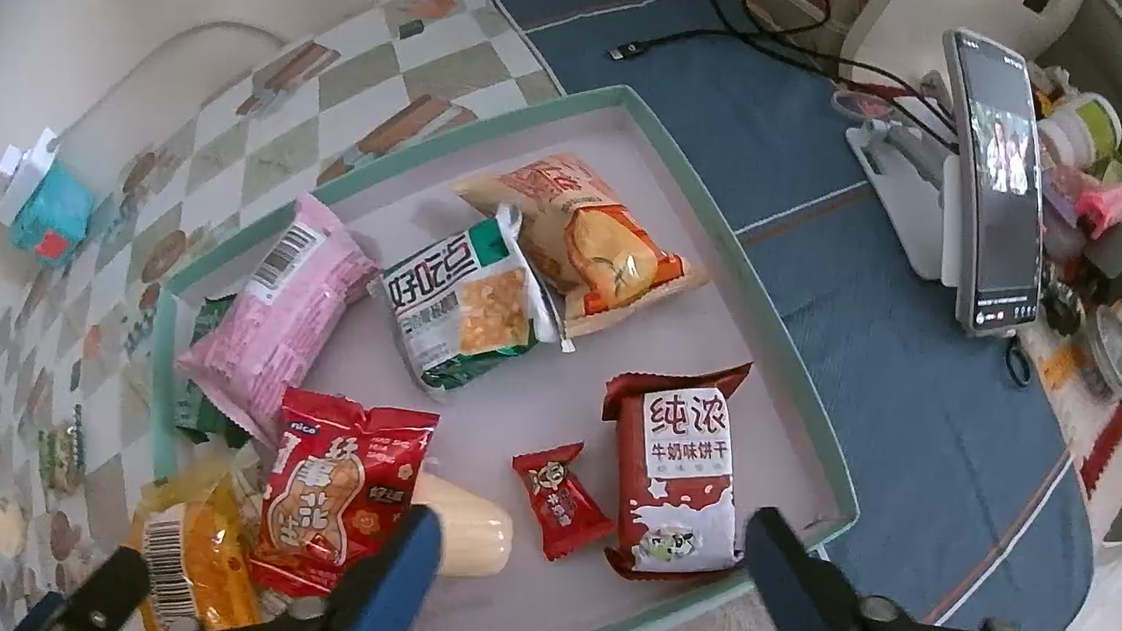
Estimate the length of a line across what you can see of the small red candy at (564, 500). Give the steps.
Actual size: about 3.9 cm
Edges: (546, 450), (582, 548)
Size in pixels = sqrt((582 - 546)^2 + (548 - 450)^2) = 104 px
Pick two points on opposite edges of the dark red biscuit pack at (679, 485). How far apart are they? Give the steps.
Actual size: about 7.1 cm
Edges: (674, 376), (684, 574)
Size in pixels = sqrt((684 - 674)^2 + (574 - 376)^2) = 198 px
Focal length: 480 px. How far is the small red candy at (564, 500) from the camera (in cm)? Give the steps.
Depth = focal length * actual size / size in pixels = 480 * 3.9 / 104 = 18.0 cm
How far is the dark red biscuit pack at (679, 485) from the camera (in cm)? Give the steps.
Depth = focal length * actual size / size in pixels = 480 * 7.1 / 198 = 17.2 cm
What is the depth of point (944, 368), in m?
0.198
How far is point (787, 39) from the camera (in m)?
0.274
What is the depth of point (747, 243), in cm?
22.0
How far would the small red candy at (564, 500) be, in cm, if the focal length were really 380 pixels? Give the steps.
Depth = focal length * actual size / size in pixels = 380 * 3.9 / 104 = 14.2 cm
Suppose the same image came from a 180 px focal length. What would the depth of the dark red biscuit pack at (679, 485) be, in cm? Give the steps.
Depth = focal length * actual size / size in pixels = 180 * 7.1 / 198 = 6.5 cm
